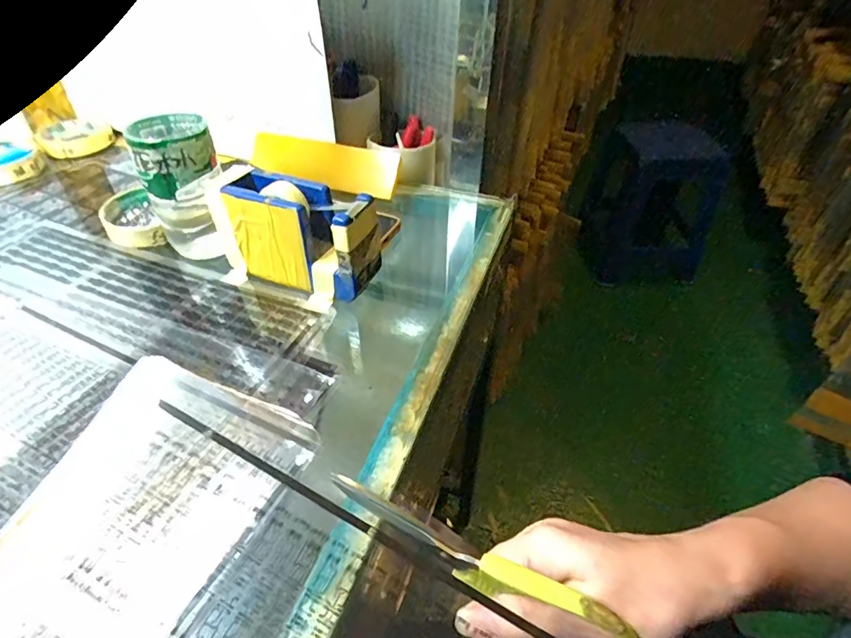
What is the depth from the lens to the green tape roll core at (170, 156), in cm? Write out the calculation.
Edges: (146, 117), (177, 200)
True span across the view ≈ 7.5 cm
Apparent span = √((177 - 146)² + (200 - 117)²) = 89 px
Focal length ≈ 470 px
Distance = focal length × true span / apparent span = 470 × 7.5 / 89 = 39.6 cm
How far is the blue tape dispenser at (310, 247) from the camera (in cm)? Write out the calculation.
Edges: (219, 190), (398, 232)
True span across the view ≈ 15.0 cm
Apparent span = √((398 - 219)² + (232 - 190)²) = 184 px
Distance = focal length × true span / apparent span = 470 × 15.0 / 184 = 38.3 cm
